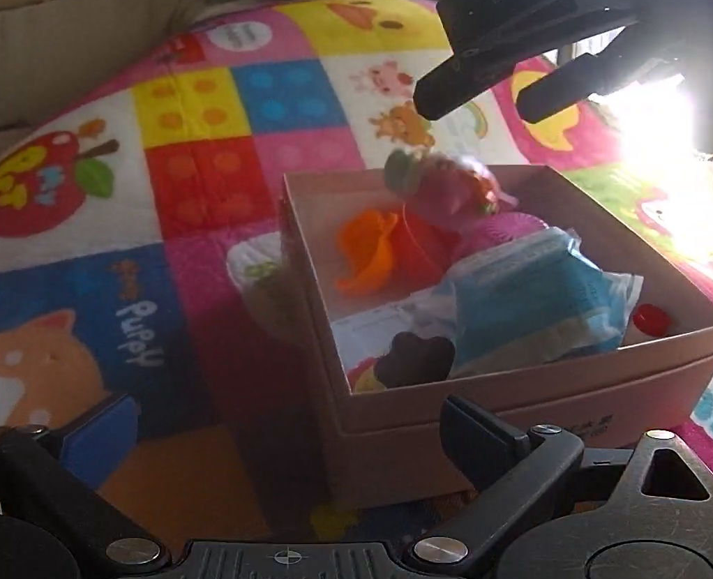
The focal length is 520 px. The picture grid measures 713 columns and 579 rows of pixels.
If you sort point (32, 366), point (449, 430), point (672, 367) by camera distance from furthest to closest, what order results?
point (32, 366) > point (672, 367) > point (449, 430)

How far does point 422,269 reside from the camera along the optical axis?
12.40 inches

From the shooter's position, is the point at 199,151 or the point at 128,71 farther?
the point at 128,71

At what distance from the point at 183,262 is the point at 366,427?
23.3cm

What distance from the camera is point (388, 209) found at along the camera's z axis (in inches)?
13.55

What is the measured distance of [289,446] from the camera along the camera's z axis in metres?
0.233

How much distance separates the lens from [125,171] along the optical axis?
396 mm

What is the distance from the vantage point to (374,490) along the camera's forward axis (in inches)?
7.76

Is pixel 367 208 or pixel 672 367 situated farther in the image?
pixel 367 208

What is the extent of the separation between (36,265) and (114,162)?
0.373 ft

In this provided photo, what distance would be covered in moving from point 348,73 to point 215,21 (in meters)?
0.209

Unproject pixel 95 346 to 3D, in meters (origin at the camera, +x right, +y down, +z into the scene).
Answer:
(-0.152, 0.035, 0.278)

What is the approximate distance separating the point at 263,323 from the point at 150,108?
26.3cm

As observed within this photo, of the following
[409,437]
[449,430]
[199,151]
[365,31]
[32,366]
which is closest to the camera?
[449,430]

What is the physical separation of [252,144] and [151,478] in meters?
0.322

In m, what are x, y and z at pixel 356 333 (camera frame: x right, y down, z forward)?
(0.000, 0.023, 0.271)

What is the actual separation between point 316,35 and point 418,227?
35.2 centimetres

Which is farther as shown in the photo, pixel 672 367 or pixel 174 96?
pixel 174 96

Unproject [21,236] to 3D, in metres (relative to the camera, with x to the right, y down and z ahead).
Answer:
(-0.257, -0.040, 0.342)

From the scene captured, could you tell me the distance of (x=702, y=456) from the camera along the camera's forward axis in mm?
225

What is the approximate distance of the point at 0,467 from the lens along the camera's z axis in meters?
0.076

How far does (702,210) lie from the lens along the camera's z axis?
1.651ft

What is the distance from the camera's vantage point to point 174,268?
1.153 ft
